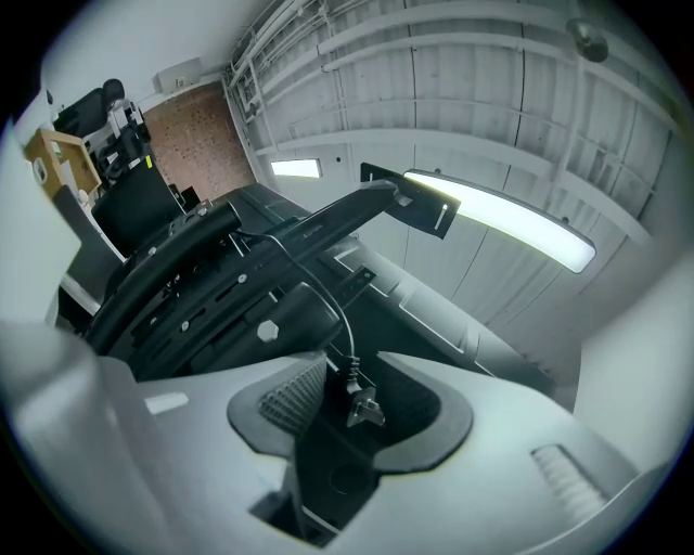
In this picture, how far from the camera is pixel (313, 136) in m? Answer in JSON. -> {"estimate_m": 1.43}
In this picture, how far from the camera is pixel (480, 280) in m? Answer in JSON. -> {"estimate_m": 1.35}
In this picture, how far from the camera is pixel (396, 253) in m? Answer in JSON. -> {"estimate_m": 2.00}
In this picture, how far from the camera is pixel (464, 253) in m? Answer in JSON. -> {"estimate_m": 1.33}
